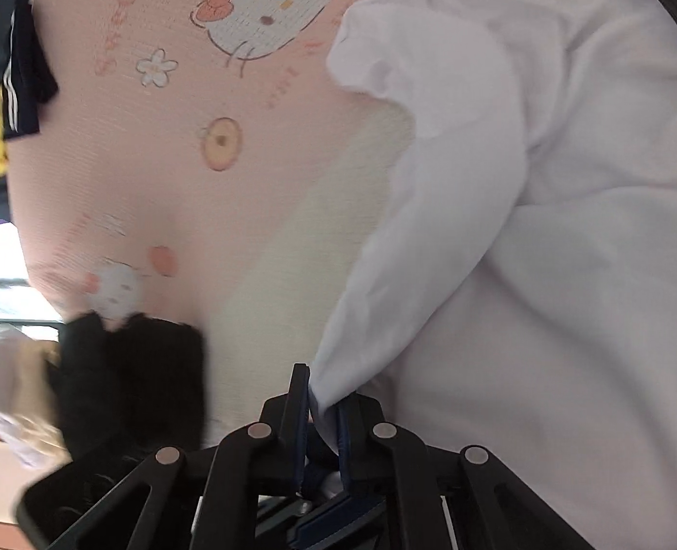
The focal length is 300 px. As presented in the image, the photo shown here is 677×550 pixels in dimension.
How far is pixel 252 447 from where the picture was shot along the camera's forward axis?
63 millimetres

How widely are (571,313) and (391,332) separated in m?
0.09

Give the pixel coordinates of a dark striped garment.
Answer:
(25, 88)

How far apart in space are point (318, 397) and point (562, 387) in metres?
0.12

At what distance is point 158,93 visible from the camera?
0.938 feet

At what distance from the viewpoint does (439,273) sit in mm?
106

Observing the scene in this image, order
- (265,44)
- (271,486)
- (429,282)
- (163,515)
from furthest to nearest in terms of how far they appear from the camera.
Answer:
(265,44)
(429,282)
(271,486)
(163,515)

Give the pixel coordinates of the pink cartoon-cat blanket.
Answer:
(168, 162)

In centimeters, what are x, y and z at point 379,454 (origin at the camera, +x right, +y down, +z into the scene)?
(1.1, 4.7, 6.8)

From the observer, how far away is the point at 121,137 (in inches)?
12.61

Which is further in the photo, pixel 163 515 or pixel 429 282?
pixel 429 282

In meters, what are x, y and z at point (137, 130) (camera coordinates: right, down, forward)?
(-0.283, -0.214, 0.319)

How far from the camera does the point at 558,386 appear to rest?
0.346ft

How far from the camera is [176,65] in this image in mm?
264

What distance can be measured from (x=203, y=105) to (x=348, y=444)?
0.37 m

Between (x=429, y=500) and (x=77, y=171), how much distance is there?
1.932ft

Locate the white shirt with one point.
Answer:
[540,297]

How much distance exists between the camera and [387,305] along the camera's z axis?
0.385 feet

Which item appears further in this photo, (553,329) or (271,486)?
(553,329)

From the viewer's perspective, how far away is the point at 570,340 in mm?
106
